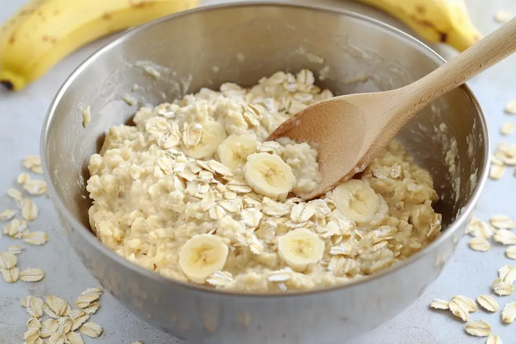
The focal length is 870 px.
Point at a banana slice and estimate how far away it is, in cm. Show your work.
Position in the image: (269, 175)
Opposite edges: (247, 160), (289, 190)
Size in pixels = sqrt((289 - 247)^2 + (190 - 160)^2) = 52 px
True size ≈ 2.8 cm
Depth = focal length * true size / size in pixels = 870 * 2.8 / 52 = 46.8 cm
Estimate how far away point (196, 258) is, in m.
0.428
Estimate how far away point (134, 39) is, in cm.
50.5
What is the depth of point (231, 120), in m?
0.494
